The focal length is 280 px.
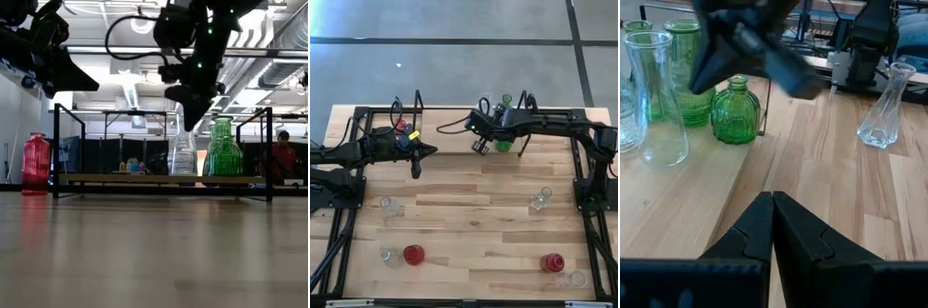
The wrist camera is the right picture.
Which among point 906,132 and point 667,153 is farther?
point 906,132

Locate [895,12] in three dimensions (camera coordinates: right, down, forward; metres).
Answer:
(0.222, -0.260, 0.529)

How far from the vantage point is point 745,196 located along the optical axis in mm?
365

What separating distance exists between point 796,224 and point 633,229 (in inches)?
9.19

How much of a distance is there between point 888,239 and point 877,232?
13 millimetres

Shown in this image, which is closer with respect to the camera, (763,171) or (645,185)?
(645,185)

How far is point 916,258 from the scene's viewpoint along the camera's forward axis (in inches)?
12.72

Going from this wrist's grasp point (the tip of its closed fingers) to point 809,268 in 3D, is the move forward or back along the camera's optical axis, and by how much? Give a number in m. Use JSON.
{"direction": "back", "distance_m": 0.046}

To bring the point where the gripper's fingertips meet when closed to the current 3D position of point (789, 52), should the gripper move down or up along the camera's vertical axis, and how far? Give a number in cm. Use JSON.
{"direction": "up", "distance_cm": 9.8}

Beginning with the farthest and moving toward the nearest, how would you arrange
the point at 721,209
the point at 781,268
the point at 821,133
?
the point at 821,133
the point at 721,209
the point at 781,268

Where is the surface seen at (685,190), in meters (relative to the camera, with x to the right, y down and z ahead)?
(-0.099, 0.041, 0.301)

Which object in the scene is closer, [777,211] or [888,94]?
[777,211]

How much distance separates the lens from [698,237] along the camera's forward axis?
25.8 cm

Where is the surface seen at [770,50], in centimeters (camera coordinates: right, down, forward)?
(-0.4, -8.2, 22.2)

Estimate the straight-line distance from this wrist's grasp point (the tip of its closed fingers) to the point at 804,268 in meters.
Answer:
0.044

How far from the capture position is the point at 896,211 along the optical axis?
0.376 metres

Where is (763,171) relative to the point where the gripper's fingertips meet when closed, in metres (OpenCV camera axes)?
(-0.017, 0.006, 0.297)

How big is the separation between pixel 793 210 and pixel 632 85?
0.290m

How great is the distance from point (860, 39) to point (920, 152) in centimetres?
24.6

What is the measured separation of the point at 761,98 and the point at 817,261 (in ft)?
1.755

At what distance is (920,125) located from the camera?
1.829 ft

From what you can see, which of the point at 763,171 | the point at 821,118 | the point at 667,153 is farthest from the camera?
the point at 821,118

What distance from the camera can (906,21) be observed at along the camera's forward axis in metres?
1.937

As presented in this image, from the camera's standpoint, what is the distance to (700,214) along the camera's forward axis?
10.99 inches

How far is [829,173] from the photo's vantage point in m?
0.420

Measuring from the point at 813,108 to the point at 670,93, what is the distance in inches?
12.85

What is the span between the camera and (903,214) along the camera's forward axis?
14.69 inches
